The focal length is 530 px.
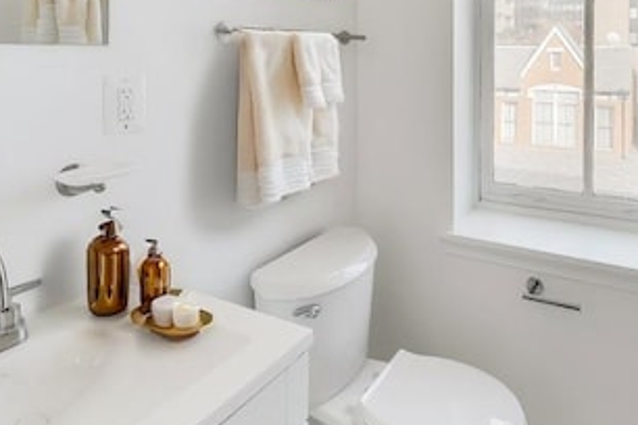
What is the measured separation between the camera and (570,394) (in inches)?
59.4

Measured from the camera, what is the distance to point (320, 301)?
1381 millimetres

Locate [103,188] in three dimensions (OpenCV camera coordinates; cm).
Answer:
(-39, -6, 108)

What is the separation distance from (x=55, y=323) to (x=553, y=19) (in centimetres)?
153

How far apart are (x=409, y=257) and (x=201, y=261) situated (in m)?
0.71

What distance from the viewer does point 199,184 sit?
4.28 ft

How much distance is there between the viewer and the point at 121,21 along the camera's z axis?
3.54ft

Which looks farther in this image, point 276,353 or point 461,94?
point 461,94

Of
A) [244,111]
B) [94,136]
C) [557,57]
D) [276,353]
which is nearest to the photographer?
[276,353]

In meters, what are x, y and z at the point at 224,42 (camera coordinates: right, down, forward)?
(-0.22, -0.41, 1.28)

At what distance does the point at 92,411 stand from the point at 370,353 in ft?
3.93

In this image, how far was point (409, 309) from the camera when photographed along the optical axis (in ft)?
5.87

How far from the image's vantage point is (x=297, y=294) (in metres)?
1.35

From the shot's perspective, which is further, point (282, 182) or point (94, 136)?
point (282, 182)

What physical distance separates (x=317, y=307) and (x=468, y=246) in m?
0.52

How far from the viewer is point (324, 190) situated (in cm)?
169

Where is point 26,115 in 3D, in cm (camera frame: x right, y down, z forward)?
(-49, -17, 98)

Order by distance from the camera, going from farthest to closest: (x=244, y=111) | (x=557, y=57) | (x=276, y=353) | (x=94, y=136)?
(x=557, y=57) > (x=244, y=111) > (x=94, y=136) > (x=276, y=353)

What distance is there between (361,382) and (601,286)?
70 centimetres

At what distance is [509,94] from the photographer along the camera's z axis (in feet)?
5.52

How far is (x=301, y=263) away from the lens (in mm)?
1461

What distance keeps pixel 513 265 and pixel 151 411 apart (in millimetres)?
1083

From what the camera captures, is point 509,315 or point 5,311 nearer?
point 5,311
